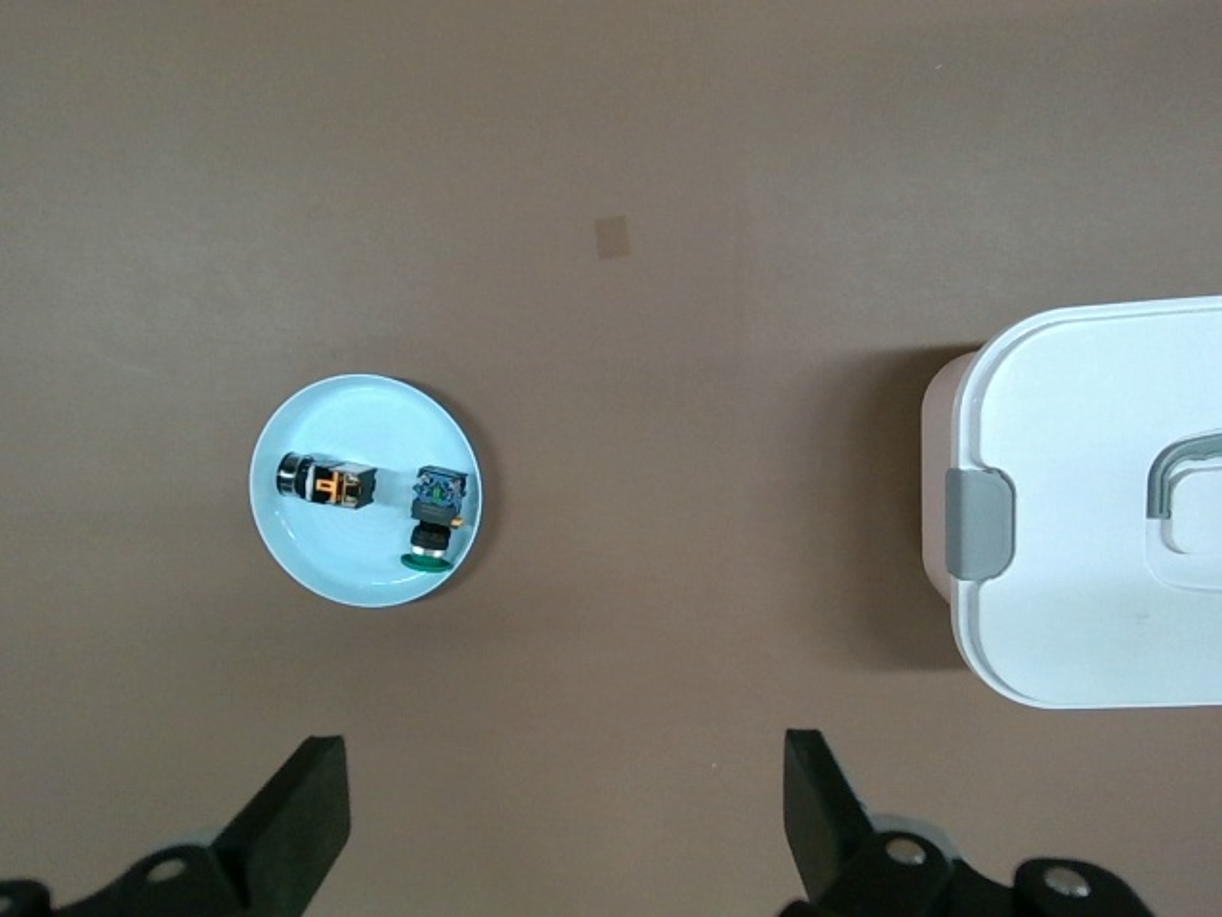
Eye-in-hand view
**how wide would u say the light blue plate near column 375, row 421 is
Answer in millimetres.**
Probably around 183 mm.

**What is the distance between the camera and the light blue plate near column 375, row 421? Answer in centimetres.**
Approximately 58.2 cm.

